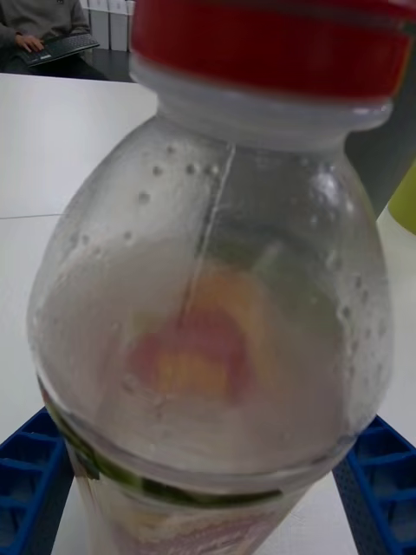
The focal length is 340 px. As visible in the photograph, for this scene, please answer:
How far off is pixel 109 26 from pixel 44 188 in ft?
9.709

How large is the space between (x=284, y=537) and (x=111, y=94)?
2.625 feet

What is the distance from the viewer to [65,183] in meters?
0.398

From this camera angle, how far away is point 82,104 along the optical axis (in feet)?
2.103

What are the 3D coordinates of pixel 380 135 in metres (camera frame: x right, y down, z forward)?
(0.104, -0.086, 0.202)

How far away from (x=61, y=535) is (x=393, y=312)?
288mm

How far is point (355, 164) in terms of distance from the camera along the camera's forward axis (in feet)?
0.705

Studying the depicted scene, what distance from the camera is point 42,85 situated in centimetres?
70.8

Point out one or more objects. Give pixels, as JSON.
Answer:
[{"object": "bottle", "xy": [208, 329]}]

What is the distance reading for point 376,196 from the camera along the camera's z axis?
242 millimetres

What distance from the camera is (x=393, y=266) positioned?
359mm

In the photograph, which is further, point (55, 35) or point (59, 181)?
point (55, 35)

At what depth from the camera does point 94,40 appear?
80.15 inches

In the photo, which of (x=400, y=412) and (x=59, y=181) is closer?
(x=400, y=412)

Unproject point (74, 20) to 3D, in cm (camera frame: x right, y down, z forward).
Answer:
(-74.8, -146.9, 191.4)

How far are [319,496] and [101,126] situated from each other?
22.90 inches

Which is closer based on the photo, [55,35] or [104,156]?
[104,156]

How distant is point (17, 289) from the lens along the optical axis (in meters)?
0.263
